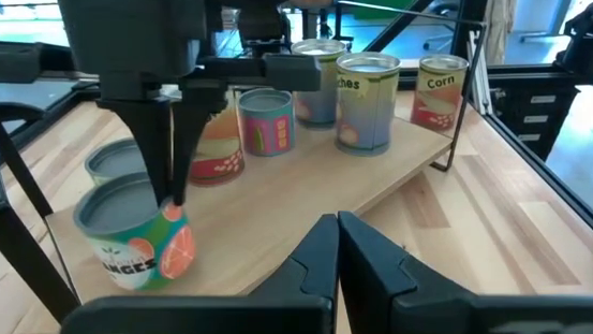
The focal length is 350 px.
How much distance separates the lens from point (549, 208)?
372mm

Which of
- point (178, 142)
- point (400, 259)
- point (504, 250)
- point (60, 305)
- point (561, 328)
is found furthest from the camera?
point (504, 250)

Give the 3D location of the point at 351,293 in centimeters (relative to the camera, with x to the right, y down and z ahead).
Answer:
(1.4, 3.1, 8.6)

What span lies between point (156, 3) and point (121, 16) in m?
0.016

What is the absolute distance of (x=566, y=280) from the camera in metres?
0.299

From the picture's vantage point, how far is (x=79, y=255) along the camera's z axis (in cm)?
28.7

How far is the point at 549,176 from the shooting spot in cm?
41.6

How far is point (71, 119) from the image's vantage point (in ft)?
1.965

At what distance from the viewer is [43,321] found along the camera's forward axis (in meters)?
0.288

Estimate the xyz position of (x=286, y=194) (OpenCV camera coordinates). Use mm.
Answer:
(-9, 27, 341)

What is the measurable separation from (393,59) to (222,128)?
0.623ft

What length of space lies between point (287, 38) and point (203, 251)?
0.470 meters

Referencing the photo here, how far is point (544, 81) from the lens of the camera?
0.621 metres

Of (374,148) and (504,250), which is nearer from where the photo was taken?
(504,250)

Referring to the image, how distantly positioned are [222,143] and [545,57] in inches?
132.11

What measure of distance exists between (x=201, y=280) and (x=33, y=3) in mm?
4540

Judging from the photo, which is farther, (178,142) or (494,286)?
(494,286)

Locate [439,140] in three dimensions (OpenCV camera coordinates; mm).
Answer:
(172, -32, 416)

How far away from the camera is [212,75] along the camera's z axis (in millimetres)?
205

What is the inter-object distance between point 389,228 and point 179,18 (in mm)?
288

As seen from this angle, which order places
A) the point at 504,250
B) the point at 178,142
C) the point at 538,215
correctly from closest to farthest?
1. the point at 178,142
2. the point at 504,250
3. the point at 538,215

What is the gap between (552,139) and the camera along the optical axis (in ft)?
2.254

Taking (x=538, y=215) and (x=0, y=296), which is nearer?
(x=0, y=296)
